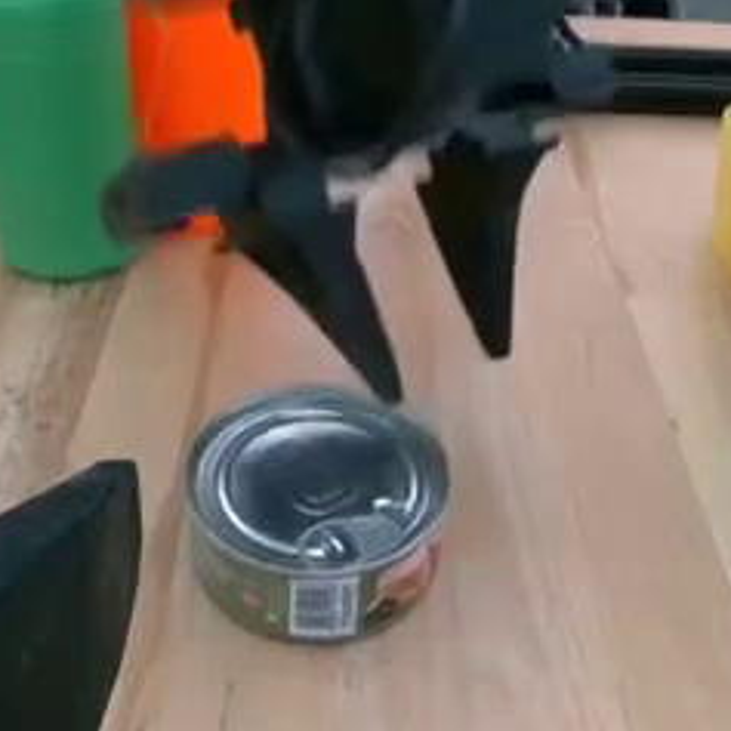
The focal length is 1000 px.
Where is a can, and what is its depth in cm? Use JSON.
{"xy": [316, 467], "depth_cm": 31.8}
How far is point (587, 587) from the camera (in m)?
0.33
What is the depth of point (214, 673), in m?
0.30
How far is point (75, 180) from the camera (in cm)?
43.6
